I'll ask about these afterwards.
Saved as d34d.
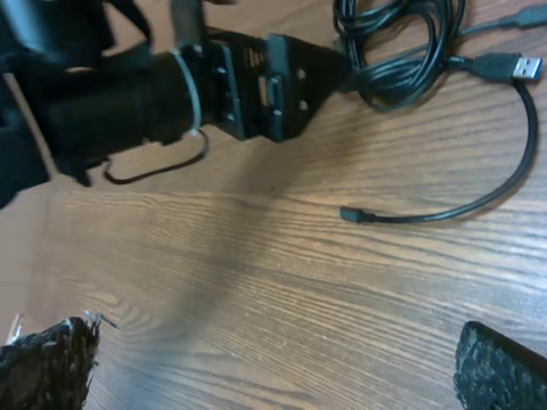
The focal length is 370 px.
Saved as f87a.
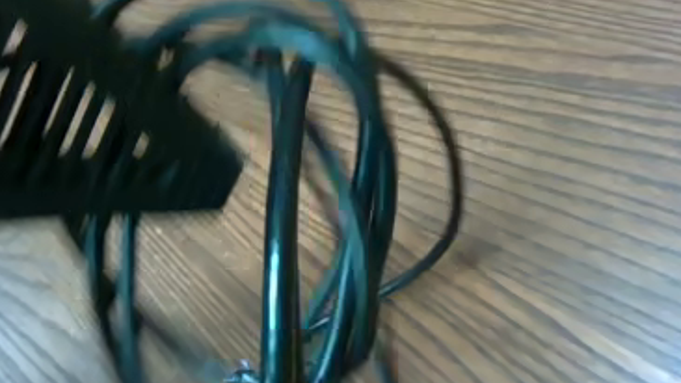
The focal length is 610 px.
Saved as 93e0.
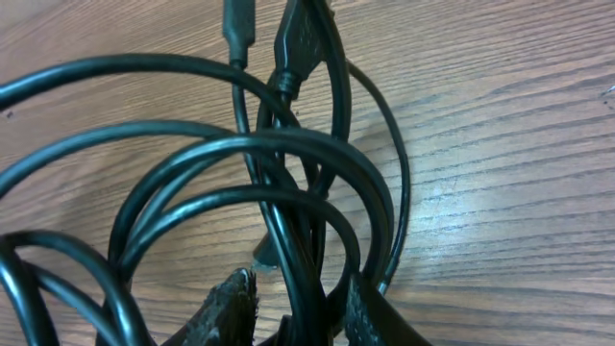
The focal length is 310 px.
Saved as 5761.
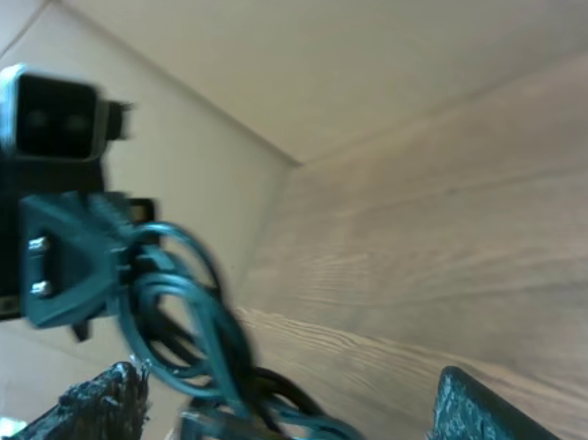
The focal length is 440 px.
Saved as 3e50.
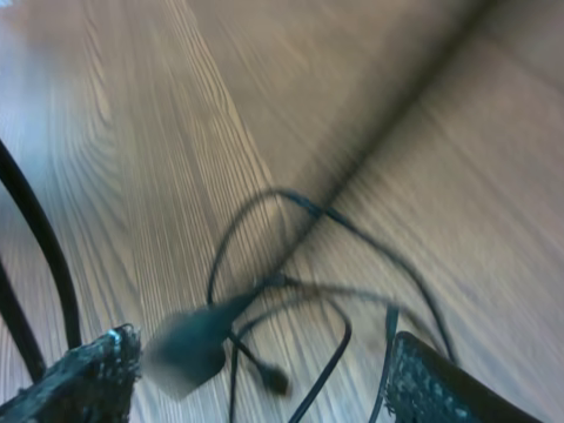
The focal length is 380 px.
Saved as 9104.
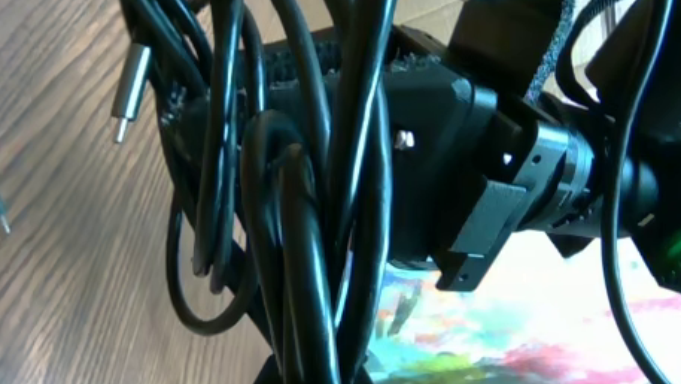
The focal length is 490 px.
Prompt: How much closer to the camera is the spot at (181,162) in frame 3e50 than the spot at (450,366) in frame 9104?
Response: 104.0 centimetres

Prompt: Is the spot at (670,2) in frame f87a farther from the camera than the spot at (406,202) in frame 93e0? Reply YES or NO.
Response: YES

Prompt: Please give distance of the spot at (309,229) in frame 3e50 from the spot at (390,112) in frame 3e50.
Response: 19.9 centimetres

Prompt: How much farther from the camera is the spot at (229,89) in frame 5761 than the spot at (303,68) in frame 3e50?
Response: 39.5 centimetres

